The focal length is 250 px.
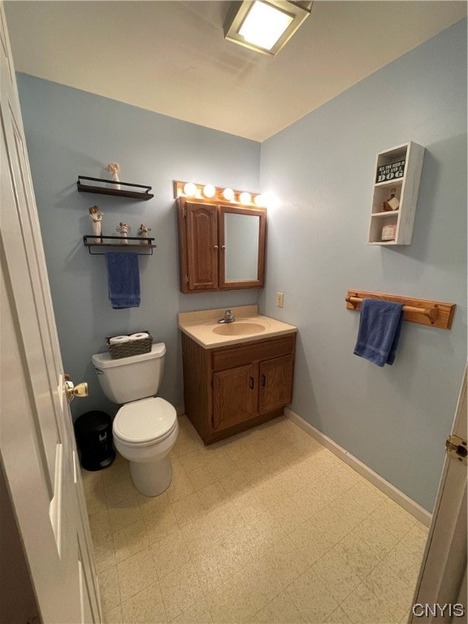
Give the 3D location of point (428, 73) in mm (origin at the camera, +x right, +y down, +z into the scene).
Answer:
(906, -1110, 1146)

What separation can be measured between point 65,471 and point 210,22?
176 centimetres

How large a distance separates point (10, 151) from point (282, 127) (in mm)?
1974

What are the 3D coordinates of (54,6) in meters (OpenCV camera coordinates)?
(-0.74, -1.26, 1.01)

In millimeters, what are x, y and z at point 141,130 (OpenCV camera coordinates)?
(-641, -1262, 1711)

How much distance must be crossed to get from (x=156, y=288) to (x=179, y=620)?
5.76 feet

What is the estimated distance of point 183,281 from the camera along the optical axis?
1.95 metres

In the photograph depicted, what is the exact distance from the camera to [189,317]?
6.88 ft

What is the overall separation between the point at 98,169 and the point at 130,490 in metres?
2.08

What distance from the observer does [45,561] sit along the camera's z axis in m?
0.32

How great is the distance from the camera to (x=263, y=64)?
129 centimetres

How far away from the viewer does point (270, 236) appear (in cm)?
218

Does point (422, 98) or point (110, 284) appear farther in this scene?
point (110, 284)

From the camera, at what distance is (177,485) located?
158cm

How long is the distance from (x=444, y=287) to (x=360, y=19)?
1231 millimetres

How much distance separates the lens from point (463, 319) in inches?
44.9

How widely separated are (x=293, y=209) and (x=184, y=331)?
4.23 ft

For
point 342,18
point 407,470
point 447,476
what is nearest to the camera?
point 447,476

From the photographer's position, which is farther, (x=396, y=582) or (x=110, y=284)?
(x=110, y=284)

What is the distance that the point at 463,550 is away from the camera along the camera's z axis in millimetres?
659

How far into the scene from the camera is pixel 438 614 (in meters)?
0.71

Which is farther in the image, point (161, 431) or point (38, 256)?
point (161, 431)

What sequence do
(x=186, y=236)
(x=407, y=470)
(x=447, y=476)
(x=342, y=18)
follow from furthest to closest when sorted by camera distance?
(x=186, y=236)
(x=407, y=470)
(x=342, y=18)
(x=447, y=476)
